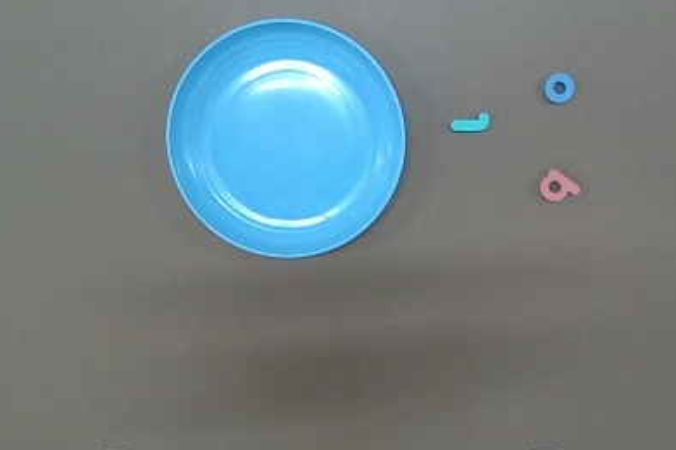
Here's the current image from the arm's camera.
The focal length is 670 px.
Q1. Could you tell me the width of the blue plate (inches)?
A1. Roughly 7.7 inches.

